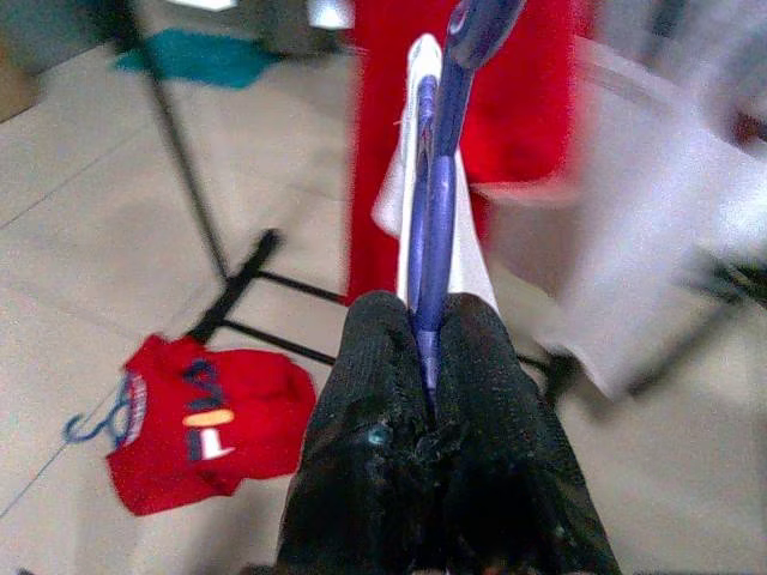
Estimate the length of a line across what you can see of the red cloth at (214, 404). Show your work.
Actual span ≈ 24.7 cm
Edges: (198, 499), (224, 351)
Apparent span = √((224 - 198)² + (499 - 351)²) = 150 px
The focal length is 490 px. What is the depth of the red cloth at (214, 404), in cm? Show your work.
Depth = focal length · actual span / apparent span = 490 · 24.7 / 150 = 80.7 cm
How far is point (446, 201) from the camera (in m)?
0.08
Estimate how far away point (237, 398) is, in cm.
82.8
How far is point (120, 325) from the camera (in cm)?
95.5
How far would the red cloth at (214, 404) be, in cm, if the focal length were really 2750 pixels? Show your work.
Depth = focal length · actual span / apparent span = 2750 · 24.7 / 150 = 452.8 cm
